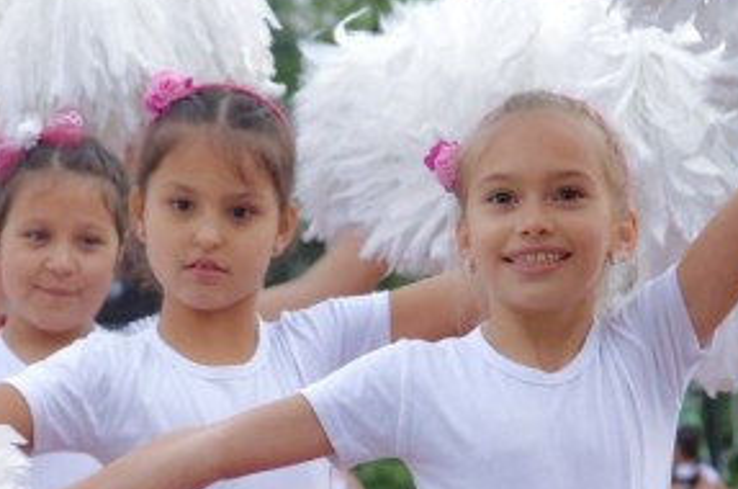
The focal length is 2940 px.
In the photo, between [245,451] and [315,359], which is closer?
[245,451]

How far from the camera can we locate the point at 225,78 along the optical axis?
5.45 metres

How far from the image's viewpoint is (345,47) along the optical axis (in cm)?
527

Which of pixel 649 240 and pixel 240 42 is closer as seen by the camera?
pixel 649 240

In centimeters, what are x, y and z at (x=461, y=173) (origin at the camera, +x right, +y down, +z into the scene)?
(13, -10, 407)

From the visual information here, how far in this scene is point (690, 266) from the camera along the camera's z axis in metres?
3.93

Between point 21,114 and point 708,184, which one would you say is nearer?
point 708,184

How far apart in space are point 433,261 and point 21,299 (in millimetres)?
705

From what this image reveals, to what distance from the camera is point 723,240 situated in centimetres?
386

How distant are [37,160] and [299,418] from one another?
1.30 meters

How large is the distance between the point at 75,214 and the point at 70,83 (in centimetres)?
51

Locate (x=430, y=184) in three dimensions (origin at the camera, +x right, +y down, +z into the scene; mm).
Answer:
(102, -100, 4855)

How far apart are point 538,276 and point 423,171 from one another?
1.02 meters

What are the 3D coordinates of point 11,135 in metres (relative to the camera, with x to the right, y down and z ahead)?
(-0.64, -0.20, 5.27)

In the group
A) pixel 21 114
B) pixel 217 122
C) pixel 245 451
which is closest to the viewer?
pixel 245 451

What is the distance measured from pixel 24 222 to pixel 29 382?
2.56ft

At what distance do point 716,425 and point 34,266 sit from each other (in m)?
18.7

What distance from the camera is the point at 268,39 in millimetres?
5590

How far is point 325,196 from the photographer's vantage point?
5.13 metres

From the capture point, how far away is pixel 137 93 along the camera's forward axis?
5421mm

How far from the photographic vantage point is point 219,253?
14.4 feet

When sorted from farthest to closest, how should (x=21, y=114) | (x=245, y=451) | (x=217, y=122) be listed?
1. (x=21, y=114)
2. (x=217, y=122)
3. (x=245, y=451)

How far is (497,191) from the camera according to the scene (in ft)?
12.9
